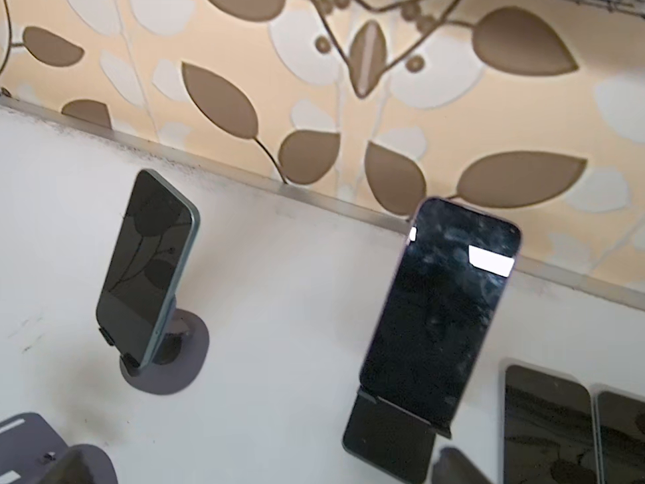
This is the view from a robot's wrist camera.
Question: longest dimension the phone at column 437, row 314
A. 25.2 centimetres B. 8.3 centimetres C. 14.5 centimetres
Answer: C

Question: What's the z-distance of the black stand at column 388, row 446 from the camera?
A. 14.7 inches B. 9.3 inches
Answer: A

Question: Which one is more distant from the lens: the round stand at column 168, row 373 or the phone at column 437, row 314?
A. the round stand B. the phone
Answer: A

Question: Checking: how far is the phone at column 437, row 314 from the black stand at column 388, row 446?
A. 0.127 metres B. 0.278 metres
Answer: A

